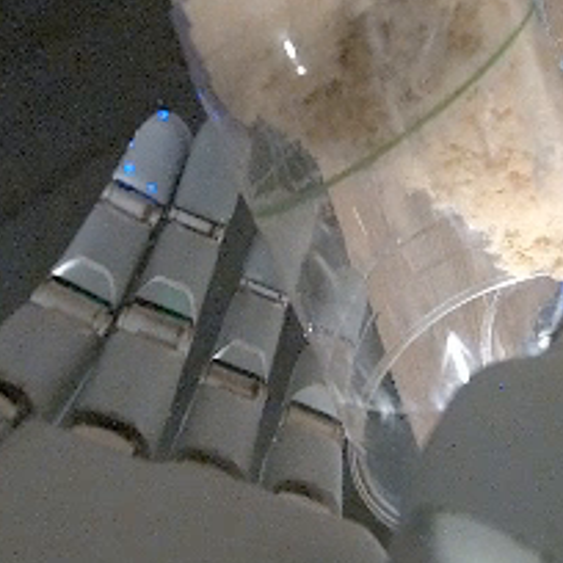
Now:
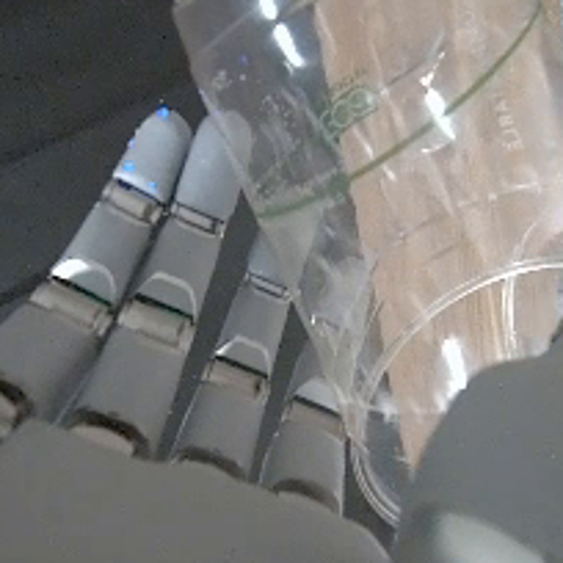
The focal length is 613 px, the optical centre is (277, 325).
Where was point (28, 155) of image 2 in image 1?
[6, 220]
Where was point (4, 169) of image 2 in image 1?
out of view
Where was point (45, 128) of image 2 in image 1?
[19, 190]
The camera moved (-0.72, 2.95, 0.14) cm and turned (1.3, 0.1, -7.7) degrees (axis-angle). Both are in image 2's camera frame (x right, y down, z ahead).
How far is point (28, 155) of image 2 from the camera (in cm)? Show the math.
In image 1: (6, 220)
Lens distortion: small, but non-square pixels can throw off triangulation
Estimated depth ≈ 48.5 cm
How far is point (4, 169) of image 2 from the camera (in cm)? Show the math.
In image 1: out of view, so can't triangulate
Estimated depth ≈ 47.7 cm
